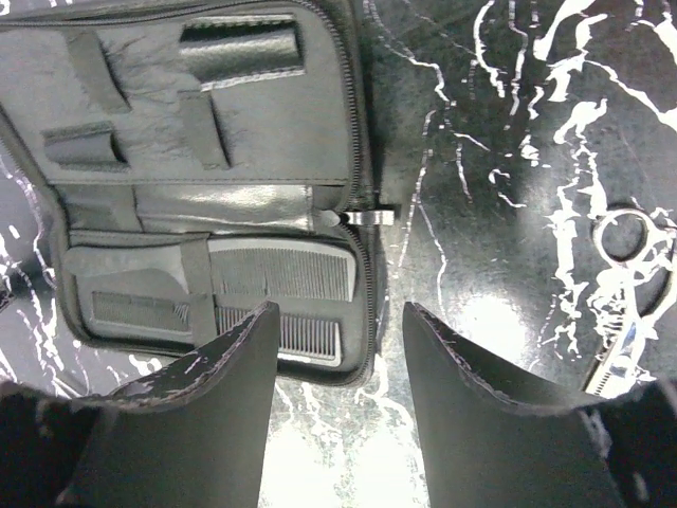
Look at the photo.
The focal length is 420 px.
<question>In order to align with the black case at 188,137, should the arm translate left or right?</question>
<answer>My answer: left.</answer>
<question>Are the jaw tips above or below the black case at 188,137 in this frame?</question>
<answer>The jaw tips appear below the black case at 188,137 in the frame.</answer>
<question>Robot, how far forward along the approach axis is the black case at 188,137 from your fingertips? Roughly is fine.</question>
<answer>It's 11 cm.</answer>
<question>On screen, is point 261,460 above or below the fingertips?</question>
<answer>Point 261,460 appears below the fingertips in the picture.</answer>
